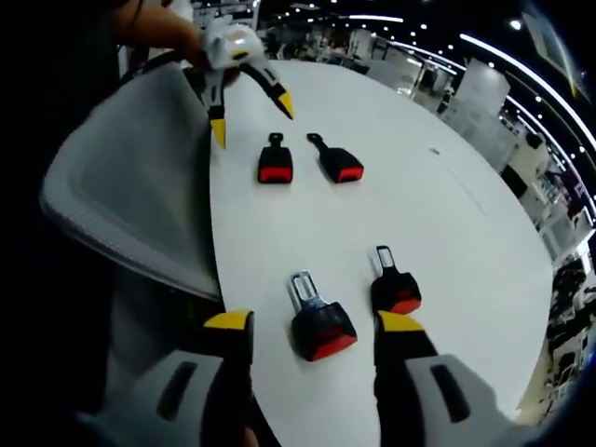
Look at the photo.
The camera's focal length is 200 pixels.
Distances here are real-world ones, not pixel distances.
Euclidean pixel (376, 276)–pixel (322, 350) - 11.4 cm
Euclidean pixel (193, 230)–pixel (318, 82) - 89.7 cm
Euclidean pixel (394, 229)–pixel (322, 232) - 11.1 cm
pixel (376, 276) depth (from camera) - 22.0 cm
